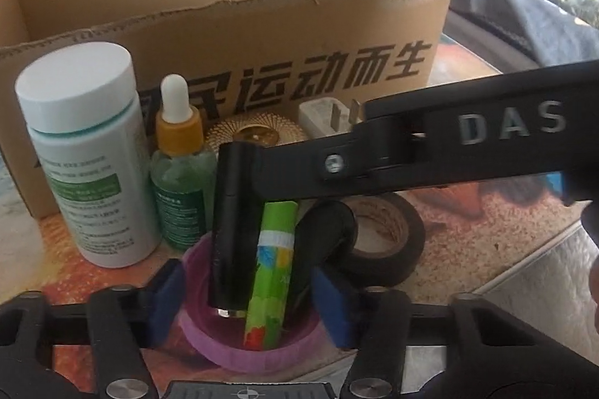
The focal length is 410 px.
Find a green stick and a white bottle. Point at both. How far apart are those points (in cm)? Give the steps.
Green stick: at (273, 278), depth ≈ 16.2 cm
White bottle: at (90, 152), depth ≈ 15.2 cm
Difference across the image ≈ 8.7 cm
Depth difference = 16.2 - 15.2 = 1.0 cm
Distance = √(difference across the image² + depth difference²) = √(8.7² + 1.0²) = 8.8 cm
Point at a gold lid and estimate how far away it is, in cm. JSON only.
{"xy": [254, 130], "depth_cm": 22.0}
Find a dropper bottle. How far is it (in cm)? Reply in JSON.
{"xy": [179, 186], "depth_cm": 18.0}
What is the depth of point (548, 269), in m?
0.197
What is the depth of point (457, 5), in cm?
49.9
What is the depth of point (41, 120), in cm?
14.0
